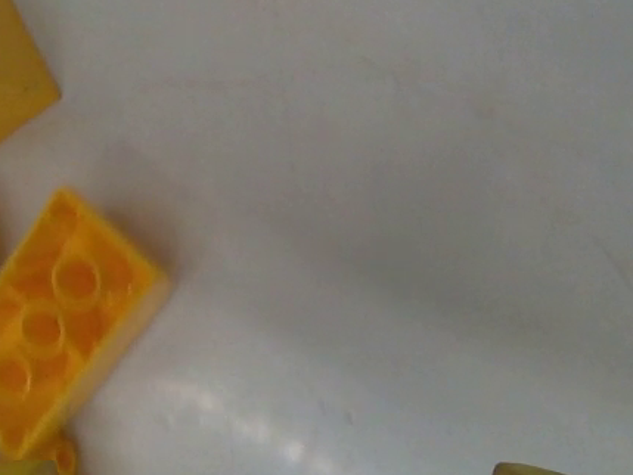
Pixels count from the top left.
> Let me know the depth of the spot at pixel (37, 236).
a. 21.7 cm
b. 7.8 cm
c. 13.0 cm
c
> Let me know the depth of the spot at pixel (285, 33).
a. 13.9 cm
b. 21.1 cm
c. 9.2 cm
a
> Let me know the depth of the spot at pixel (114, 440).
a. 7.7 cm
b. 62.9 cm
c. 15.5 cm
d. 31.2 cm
c
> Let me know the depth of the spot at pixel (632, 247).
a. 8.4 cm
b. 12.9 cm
b
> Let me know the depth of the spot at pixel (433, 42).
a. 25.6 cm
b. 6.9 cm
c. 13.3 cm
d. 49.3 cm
c
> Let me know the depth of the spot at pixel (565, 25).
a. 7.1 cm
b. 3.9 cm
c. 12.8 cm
c
